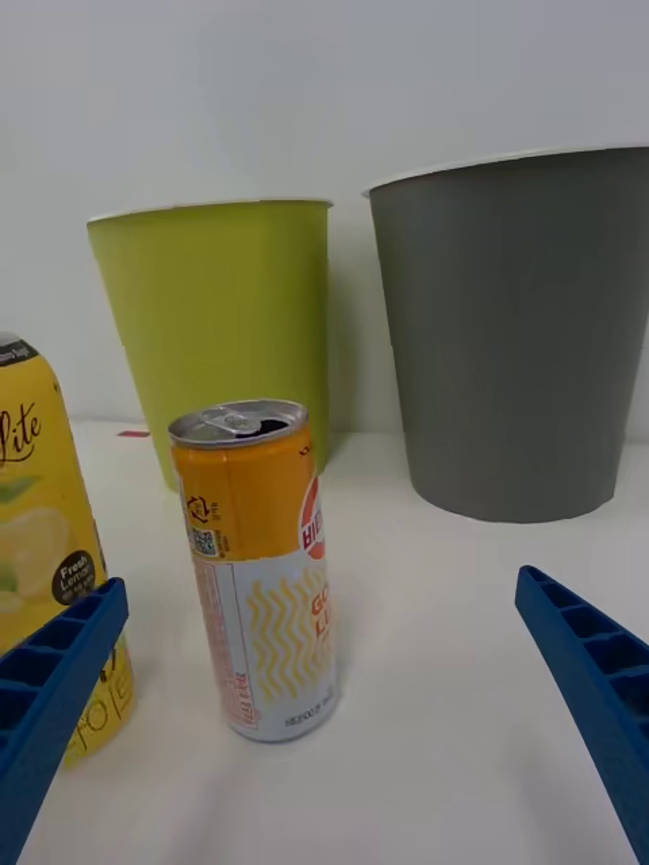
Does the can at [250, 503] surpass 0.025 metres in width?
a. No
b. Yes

b.

